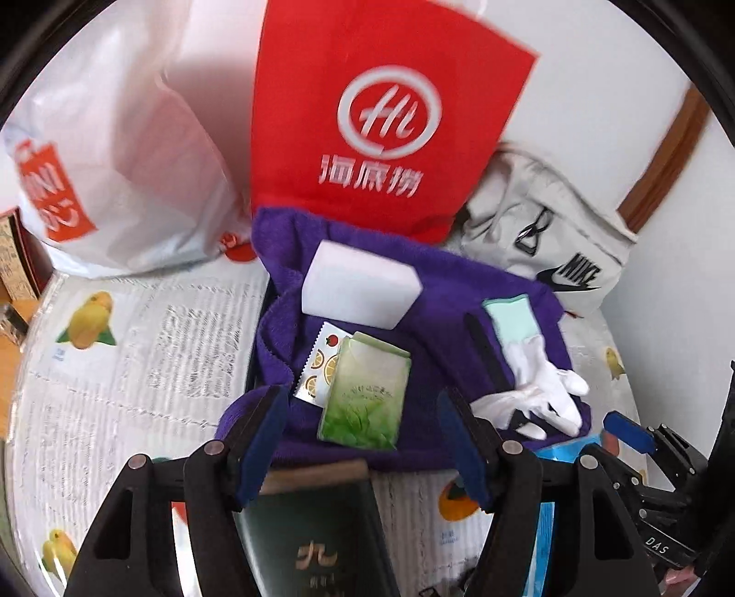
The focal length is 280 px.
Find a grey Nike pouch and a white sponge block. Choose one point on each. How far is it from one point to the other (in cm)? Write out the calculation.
Grey Nike pouch: at (546, 239), depth ≈ 28.4 cm
White sponge block: at (358, 287), depth ≈ 20.5 cm
Difference across the image ≈ 24.1 cm
Depth difference = 28.4 − 20.5 = 7.9 cm
Straight-line distance = √(difference across the image² + depth difference²) = √(24.1² + 7.9²) = 25.4 cm
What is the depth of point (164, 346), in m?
0.196
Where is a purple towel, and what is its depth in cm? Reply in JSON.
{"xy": [441, 285], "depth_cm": 30.6}
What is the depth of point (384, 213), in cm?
27.9
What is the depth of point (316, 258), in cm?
19.3
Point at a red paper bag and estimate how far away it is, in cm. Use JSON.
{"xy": [390, 115], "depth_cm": 18.8}
